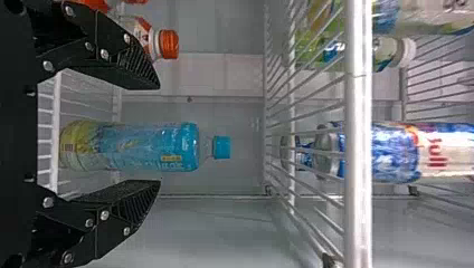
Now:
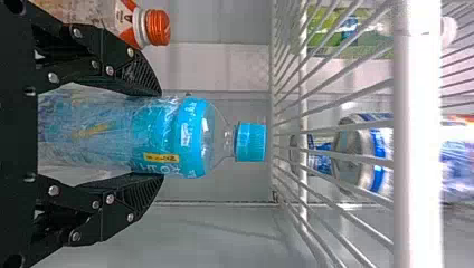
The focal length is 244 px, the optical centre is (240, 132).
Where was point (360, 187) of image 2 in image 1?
[330, 174]
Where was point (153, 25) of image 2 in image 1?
[166, 43]
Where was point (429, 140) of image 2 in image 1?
[364, 141]
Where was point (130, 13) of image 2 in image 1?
[146, 33]
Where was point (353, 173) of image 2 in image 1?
[326, 165]
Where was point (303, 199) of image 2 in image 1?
[291, 188]
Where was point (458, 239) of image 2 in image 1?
[416, 220]
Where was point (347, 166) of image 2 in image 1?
[322, 160]
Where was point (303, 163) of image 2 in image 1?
[291, 159]
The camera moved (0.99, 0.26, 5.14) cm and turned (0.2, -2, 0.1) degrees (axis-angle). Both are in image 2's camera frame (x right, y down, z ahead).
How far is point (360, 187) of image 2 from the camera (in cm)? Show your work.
Same point in image 1: (330, 174)
Lens distortion: small
Without the rotation = (330, 174) rotated by (-0.2, 2, -0.1) degrees = (340, 175)
Disparity in x = 340 - 360 = -20 px
Pixels from centre = 340 - 240 = 100 px
Depth = (focal length · move right - pixels from centre · move ahead) / disparity = (244 · 0.99 - 100 · 5.14) / (-20) = (241.56 - 514) / (-20) = -272.44 / (-20) = 13.6 cm
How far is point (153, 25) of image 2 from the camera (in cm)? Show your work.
Same point in image 1: (166, 43)
Lens distortion: small
Without the rotation = (166, 43) rotated by (-0.2, 2, -0.1) degrees = (175, 45)
Disparity in x = 175 - 153 = 22 px
Pixels from centre = 175 - 240 = -65 px
Depth = (focal length · move right - pixels from centre · move ahead) / disparity = (244 · 0.99 - (-65) · 5.14) / 22 = (241.56 - (-334.1)) / 22 = 575.66 / 22 = 26.2 cm
